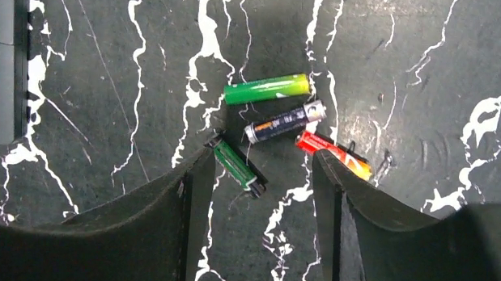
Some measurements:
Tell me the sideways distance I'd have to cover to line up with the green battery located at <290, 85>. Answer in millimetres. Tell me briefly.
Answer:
13 mm right.
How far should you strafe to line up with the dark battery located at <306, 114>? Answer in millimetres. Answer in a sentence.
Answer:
That's 22 mm right.
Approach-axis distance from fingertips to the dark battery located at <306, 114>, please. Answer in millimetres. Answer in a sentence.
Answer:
I'd say 32 mm.
